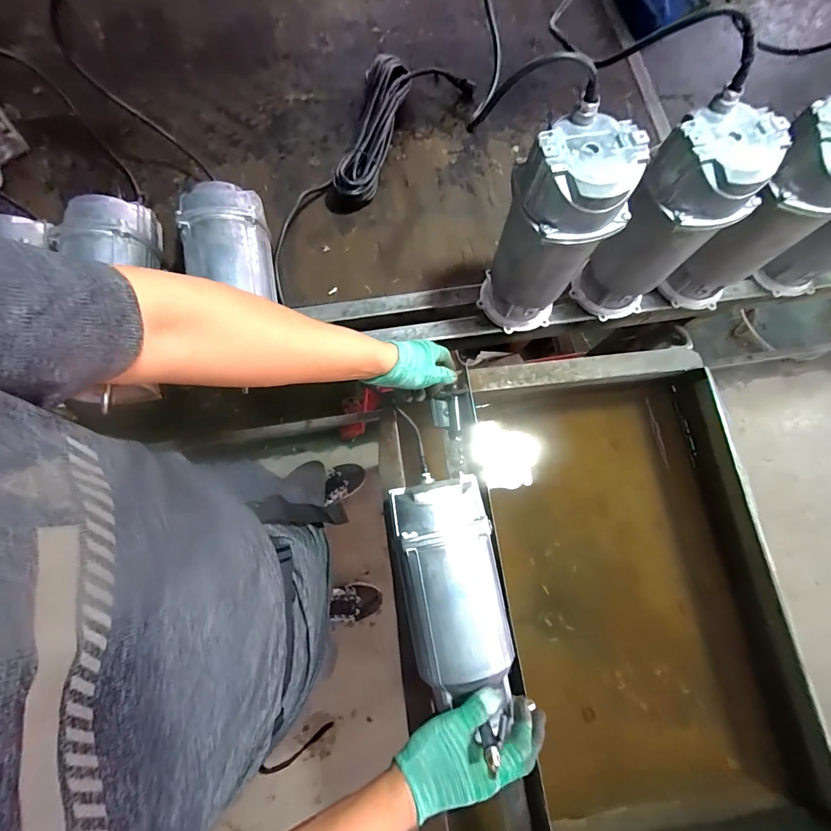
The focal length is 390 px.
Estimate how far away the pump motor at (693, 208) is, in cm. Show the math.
Edges: (745, 102), (603, 321)
Actual size: about 37.5 cm
Size in the image = sqrt((745 - 603)^2 + (321 - 102)^2) = 261 px
Depth = focal length * actual size / size in the image = 390 * 37.5 / 261 = 56.0 cm
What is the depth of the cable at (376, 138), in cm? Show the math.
Edges: (397, 56), (348, 203)
Actual size: about 29.6 cm
Size in the image = sqrt((397 - 348)^2 + (203 - 56)^2) = 155 px
Depth = focal length * actual size / size in the image = 390 * 29.6 / 155 = 74.5 cm
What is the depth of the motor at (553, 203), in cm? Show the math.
Edges: (629, 120), (481, 310)
Actual size: about 34.1 cm
Size in the image = sqrt((629 - 481)^2 + (310 - 120)^2) = 241 px
Depth = focal length * actual size / size in the image = 390 * 34.1 / 241 = 55.2 cm
